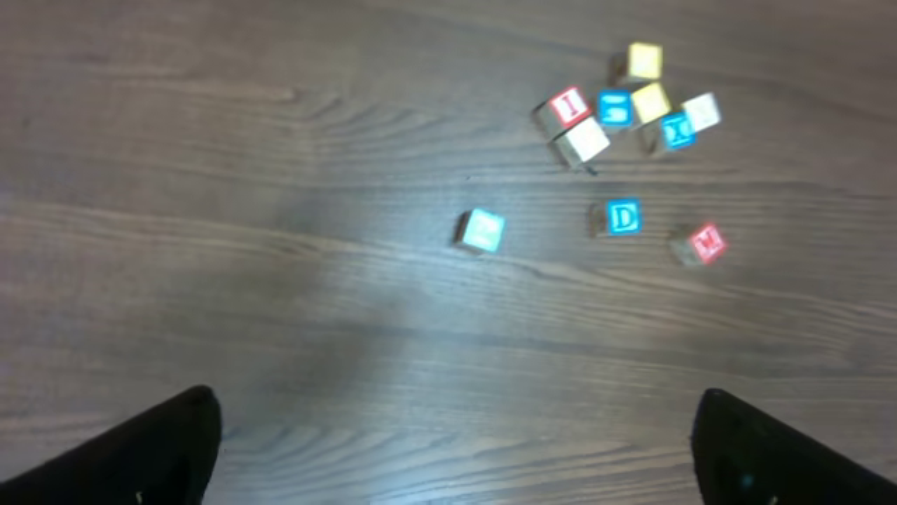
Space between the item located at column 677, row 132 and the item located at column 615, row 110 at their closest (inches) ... 1.2 inches
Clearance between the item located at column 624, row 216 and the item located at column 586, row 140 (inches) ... 1.6 inches
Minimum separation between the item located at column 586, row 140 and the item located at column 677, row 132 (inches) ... 2.1 inches
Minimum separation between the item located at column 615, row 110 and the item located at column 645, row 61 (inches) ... 0.6 inches
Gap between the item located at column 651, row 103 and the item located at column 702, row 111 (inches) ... 0.5 inches
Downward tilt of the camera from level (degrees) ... 79 degrees
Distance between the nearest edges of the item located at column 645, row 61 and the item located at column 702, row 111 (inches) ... 1.3 inches
